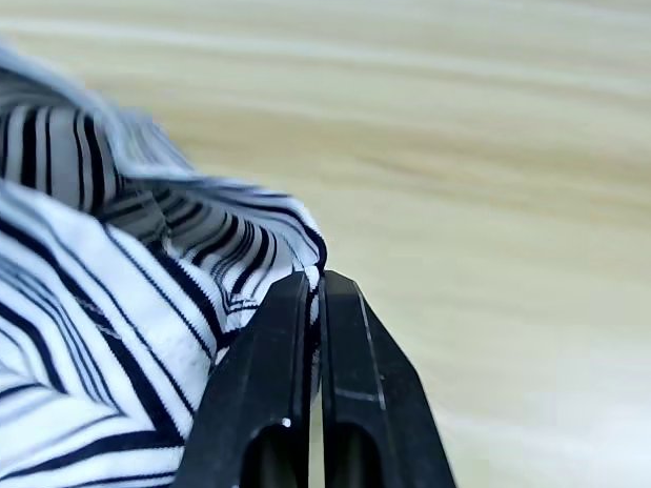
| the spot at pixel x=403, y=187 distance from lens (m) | 0.155 |
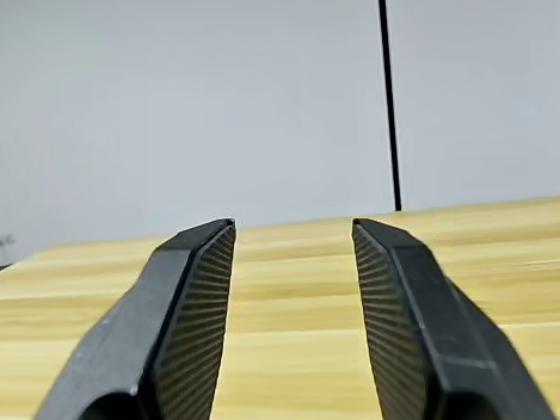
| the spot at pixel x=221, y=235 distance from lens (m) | 0.086 |
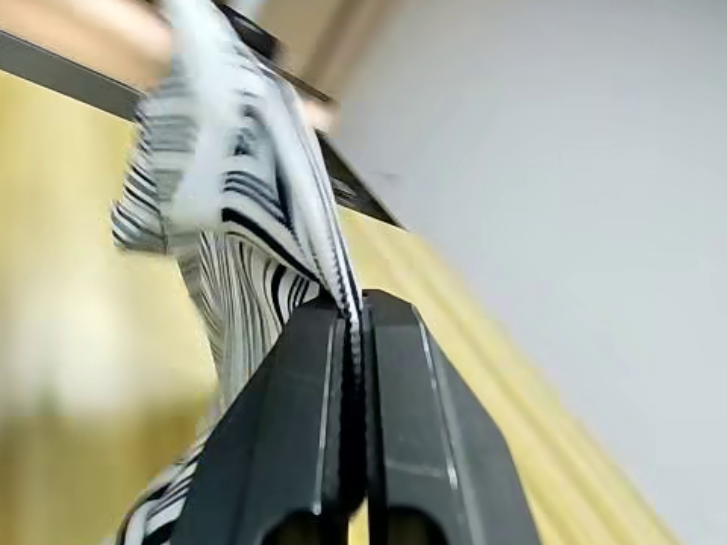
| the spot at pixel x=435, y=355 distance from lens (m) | 0.071 |
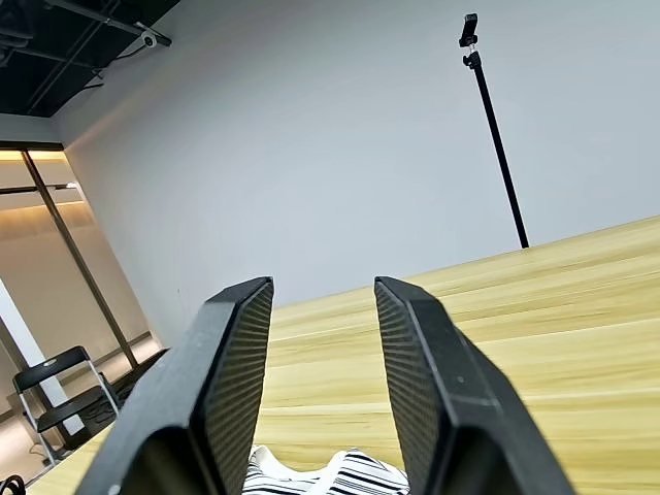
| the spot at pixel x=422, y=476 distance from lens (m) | 0.065 |
